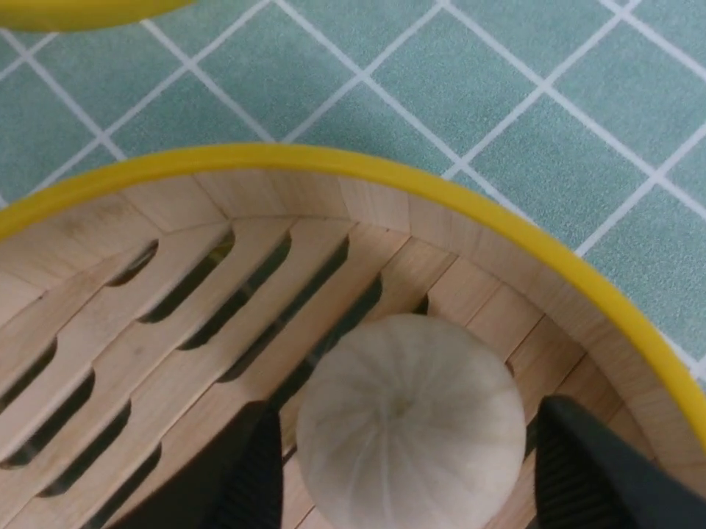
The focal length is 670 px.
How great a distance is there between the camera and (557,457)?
0.102 m

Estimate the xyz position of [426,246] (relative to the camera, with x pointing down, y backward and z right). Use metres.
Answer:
(-0.005, -0.187, 0.021)

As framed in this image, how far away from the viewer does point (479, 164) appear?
22.3 cm

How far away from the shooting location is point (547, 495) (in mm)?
108

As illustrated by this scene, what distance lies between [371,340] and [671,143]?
0.440 feet

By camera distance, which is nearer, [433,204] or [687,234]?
[433,204]

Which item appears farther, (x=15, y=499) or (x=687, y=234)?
(x=687, y=234)

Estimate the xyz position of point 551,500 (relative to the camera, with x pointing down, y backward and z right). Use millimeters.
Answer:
(38, -106, 32)

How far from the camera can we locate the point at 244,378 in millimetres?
182

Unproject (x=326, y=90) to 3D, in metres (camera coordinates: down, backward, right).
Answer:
(-0.062, -0.239, -0.009)

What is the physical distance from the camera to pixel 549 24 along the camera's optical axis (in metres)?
0.238

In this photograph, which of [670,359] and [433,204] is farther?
[433,204]

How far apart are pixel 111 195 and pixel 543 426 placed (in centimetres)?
11.4

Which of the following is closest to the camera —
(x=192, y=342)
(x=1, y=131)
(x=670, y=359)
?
(x=670, y=359)

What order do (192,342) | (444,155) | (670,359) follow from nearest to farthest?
1. (670,359)
2. (192,342)
3. (444,155)

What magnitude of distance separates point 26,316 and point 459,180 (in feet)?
0.449

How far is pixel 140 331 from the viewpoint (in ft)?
0.618

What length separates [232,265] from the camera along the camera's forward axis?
0.192m

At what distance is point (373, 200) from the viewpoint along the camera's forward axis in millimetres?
171

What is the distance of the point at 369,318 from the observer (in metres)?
0.184

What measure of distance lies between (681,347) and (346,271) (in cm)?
10.2

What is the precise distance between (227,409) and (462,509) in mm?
71

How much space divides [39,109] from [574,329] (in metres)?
0.202
